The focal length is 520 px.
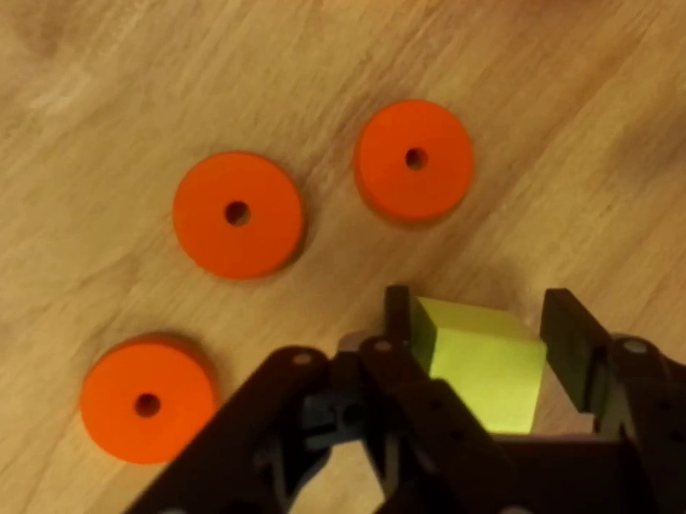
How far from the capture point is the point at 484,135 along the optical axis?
170 millimetres

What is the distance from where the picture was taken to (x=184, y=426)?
0.154m

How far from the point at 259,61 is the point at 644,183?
0.137 metres

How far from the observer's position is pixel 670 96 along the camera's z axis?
17.8cm

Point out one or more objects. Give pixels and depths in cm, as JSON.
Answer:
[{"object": "yellow block", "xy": [487, 372], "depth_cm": 14.0}]

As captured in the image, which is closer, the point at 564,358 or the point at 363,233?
the point at 564,358

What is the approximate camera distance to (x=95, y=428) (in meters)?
0.152

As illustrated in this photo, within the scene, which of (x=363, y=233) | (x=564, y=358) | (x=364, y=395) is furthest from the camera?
(x=363, y=233)

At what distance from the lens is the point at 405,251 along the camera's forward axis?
6.67 inches

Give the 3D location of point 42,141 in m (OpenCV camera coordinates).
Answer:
(-0.084, -0.033, 0.155)

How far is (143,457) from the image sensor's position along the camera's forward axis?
154 mm

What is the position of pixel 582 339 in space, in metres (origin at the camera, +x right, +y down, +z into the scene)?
(0.062, 0.022, 0.133)

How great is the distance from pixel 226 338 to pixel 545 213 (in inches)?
4.43

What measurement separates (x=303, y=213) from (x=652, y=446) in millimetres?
106

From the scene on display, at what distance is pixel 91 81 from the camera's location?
155 mm

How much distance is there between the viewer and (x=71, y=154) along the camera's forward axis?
0.512ft

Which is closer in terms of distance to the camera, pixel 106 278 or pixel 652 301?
pixel 106 278
